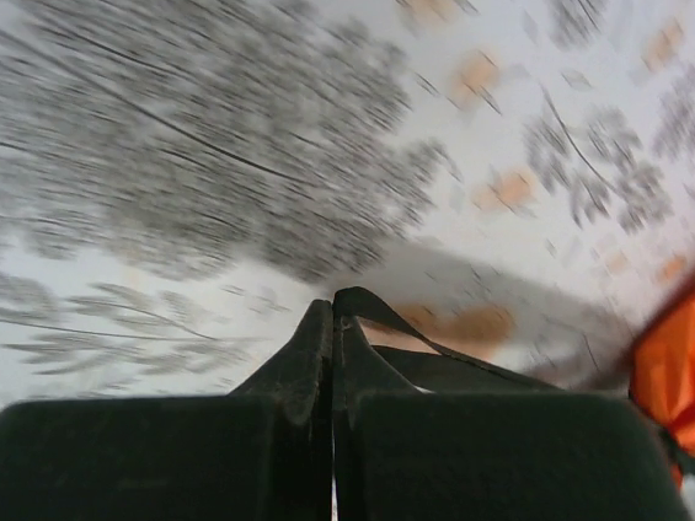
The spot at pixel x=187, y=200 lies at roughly 12 centimeters from the camera.
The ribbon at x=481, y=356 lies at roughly 23 centimeters from the camera.
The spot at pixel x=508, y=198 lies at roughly 17 centimeters from the camera.
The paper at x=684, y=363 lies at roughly 26 centimeters from the camera.
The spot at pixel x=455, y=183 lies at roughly 15 centimeters from the camera.
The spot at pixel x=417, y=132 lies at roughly 14 centimeters from the camera.
